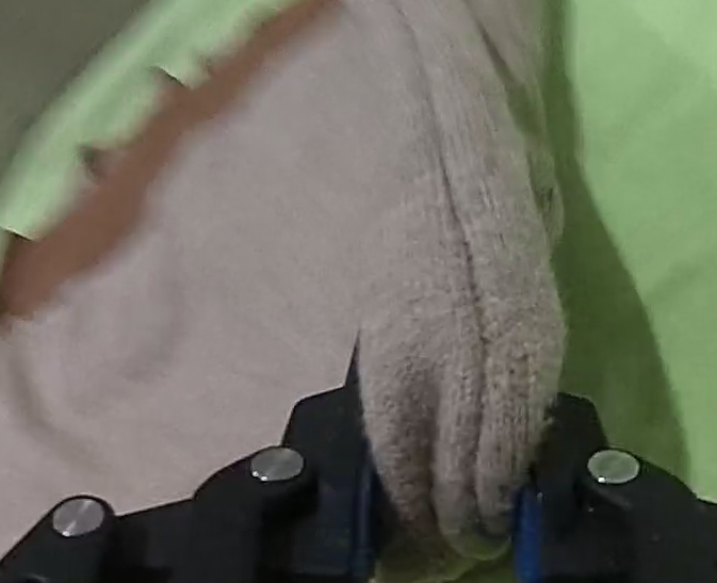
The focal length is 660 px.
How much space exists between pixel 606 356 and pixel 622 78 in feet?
0.268

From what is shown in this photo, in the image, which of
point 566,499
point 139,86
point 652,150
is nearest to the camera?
point 566,499

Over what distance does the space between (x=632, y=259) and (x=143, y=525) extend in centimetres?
13.3

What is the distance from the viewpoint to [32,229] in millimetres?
457

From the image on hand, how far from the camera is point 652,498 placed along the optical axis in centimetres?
7.6

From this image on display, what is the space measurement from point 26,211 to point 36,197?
20mm

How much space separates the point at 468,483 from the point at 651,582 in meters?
0.032

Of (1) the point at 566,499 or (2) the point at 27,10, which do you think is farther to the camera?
(2) the point at 27,10

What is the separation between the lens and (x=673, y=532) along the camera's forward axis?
0.229ft

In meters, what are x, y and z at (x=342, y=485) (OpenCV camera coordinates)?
(-0.003, 0.026, 0.087)

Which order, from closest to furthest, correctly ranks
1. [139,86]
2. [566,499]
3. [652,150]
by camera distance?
[566,499] → [652,150] → [139,86]

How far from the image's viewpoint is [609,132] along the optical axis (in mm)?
173

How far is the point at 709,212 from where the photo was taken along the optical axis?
0.149m

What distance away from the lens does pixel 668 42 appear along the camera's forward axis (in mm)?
165

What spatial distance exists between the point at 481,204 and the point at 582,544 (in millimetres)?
58

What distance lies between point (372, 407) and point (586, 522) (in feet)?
0.111

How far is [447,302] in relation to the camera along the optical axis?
0.099 m

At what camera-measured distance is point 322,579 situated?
0.248 feet

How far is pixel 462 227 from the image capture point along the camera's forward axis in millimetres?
107

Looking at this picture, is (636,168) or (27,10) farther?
(27,10)

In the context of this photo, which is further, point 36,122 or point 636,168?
point 36,122

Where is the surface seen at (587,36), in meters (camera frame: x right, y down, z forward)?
(0.071, -0.079, 0.185)

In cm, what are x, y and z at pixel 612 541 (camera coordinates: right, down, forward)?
(3.1, 3.3, 7.6)
